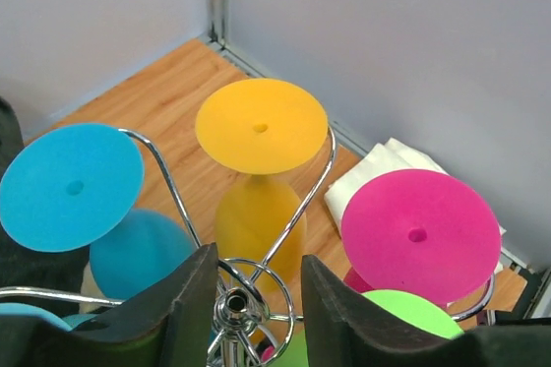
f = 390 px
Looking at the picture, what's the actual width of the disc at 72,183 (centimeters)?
roughly 7.4 cm
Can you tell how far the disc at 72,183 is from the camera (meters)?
roughly 0.196 m
